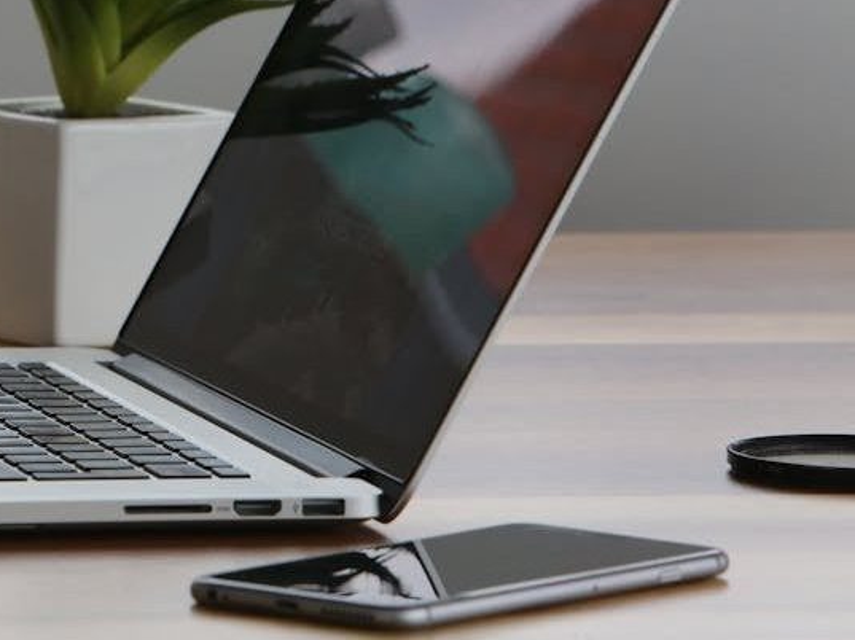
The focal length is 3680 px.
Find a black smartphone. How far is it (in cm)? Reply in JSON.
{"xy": [460, 573], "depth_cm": 89.9}
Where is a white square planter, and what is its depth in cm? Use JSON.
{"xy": [56, 212], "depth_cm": 124.0}
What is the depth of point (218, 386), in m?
1.09
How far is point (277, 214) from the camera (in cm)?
112.4
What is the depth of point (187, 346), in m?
1.13
